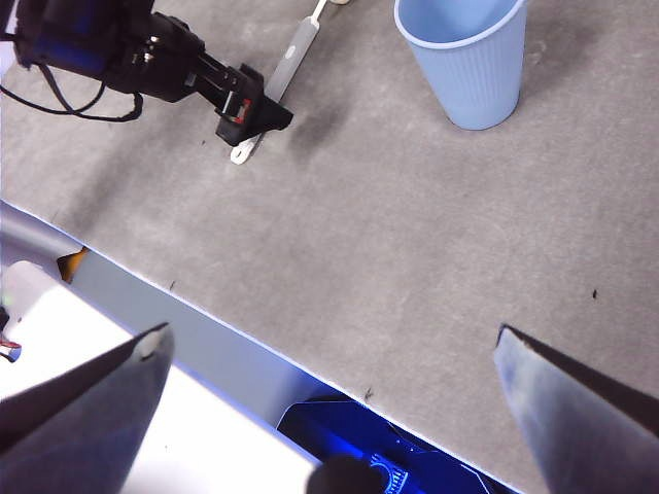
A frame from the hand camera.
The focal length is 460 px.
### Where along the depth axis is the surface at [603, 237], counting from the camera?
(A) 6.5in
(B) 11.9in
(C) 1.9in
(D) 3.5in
(B) 11.9in

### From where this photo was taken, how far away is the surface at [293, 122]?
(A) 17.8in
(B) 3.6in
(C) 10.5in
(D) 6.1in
(A) 17.8in

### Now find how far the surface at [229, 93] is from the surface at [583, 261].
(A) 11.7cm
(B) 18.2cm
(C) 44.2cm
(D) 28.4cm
(D) 28.4cm

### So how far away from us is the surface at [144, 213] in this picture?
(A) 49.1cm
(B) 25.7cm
(A) 49.1cm

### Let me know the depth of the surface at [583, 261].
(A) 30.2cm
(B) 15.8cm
(A) 30.2cm

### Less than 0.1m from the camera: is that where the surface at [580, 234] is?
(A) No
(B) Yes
(A) No

